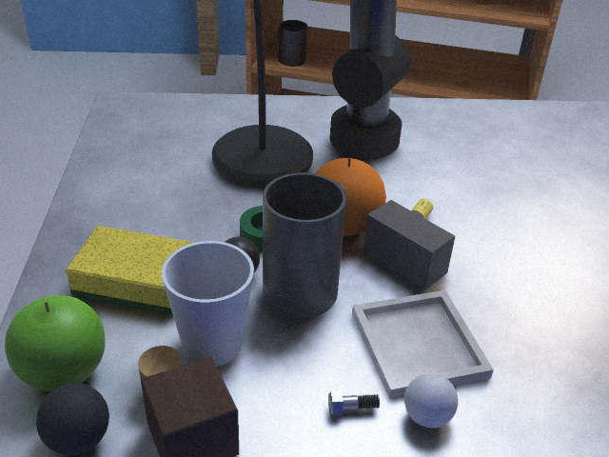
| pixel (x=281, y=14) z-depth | 80.7 in. |
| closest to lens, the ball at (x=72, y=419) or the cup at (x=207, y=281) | The ball. |
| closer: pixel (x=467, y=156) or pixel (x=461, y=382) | Pixel (x=461, y=382). |
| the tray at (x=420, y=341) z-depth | 26.2 in. |
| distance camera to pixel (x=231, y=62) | 111.5 in. |
